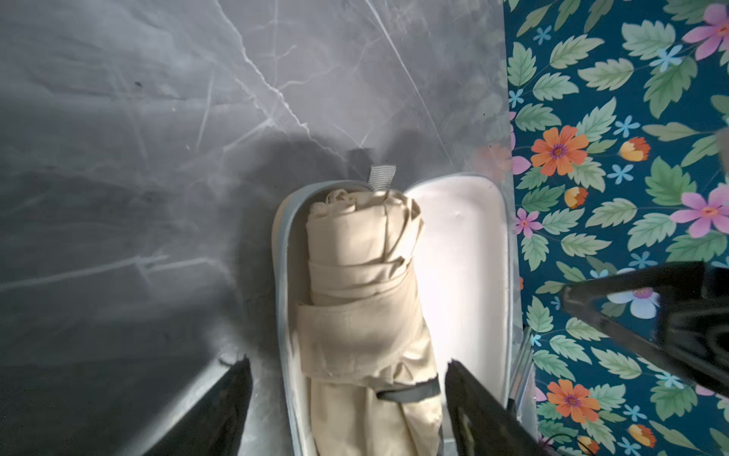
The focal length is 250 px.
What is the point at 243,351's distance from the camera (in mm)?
111

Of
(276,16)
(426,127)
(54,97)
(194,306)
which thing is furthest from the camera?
(426,127)

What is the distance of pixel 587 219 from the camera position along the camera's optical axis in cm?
50.0

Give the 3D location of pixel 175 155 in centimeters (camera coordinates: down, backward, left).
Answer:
(-2.6, -9.4, 6.5)

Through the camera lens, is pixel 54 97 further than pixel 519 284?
No

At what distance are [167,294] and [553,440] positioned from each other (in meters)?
0.902

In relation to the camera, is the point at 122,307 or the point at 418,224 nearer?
the point at 122,307

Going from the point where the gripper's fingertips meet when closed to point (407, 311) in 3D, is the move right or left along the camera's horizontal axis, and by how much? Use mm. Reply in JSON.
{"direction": "right", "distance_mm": 23}

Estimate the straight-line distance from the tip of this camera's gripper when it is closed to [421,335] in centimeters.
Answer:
3.9

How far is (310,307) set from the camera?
0.104 metres

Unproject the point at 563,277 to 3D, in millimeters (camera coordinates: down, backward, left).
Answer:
(95, -545, -454)

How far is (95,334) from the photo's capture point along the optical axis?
78 mm

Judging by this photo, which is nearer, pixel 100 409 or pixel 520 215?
pixel 100 409

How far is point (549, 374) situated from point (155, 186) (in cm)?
80.7

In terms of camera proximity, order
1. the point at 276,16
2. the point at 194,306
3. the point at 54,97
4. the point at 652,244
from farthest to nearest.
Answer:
the point at 652,244 > the point at 276,16 > the point at 194,306 > the point at 54,97

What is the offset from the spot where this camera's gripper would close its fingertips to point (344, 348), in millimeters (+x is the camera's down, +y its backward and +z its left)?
(-7, -5, 3)

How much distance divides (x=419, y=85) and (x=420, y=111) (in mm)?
23

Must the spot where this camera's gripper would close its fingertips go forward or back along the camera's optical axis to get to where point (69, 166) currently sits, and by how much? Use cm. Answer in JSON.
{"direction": "back", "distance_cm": 2.0}

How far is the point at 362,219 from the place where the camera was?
0.335 ft

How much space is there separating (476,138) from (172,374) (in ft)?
1.249

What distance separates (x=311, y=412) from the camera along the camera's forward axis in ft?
0.368

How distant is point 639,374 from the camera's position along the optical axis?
0.490 m

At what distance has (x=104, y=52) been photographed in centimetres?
8.1

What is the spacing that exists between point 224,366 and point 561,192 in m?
0.649

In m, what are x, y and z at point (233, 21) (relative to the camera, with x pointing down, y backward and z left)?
(-0.085, -0.110, 0.051)

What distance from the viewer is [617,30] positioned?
0.427 m

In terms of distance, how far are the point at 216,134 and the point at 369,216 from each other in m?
0.070
